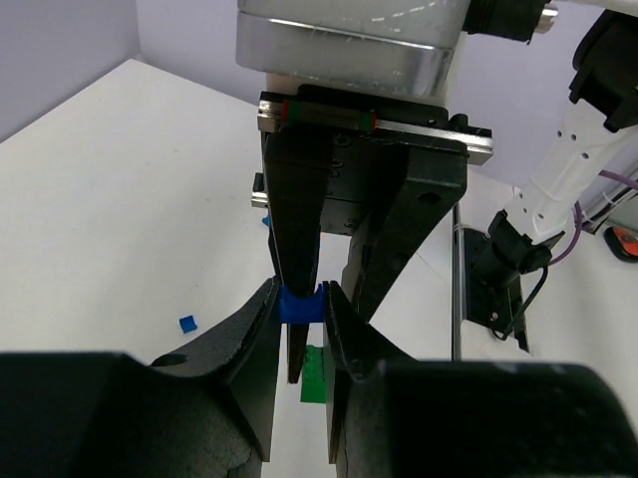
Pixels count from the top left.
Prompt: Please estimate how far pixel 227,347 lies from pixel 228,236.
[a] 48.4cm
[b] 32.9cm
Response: a

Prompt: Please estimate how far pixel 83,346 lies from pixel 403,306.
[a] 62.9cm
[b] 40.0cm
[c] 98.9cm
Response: b

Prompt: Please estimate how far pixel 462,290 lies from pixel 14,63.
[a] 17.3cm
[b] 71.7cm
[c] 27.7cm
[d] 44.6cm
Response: b

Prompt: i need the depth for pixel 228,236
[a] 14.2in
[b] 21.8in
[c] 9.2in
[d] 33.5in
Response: b

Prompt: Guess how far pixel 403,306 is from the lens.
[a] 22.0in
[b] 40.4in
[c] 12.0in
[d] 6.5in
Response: a

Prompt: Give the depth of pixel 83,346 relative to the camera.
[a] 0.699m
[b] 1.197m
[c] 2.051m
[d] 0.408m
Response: d

